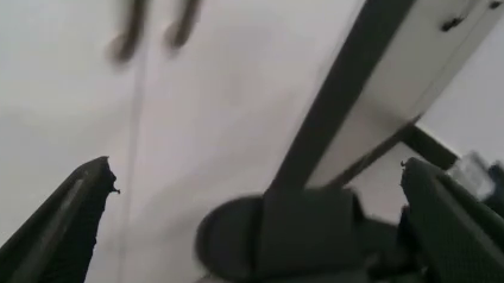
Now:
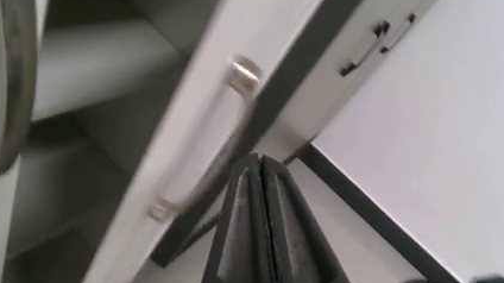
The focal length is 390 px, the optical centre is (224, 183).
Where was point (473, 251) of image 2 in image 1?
out of view
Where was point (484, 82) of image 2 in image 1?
out of view
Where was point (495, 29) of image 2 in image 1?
out of view
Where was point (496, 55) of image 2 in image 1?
out of view
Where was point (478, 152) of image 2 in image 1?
out of view
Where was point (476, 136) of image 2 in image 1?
out of view
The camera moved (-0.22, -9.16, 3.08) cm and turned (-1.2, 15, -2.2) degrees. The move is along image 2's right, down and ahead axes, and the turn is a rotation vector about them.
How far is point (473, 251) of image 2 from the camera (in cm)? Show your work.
In image 1: out of view, so can't triangulate
Depth ≈ 113.4 cm
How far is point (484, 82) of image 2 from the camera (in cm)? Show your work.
In image 1: out of view, so can't triangulate
Depth ≈ 95.1 cm
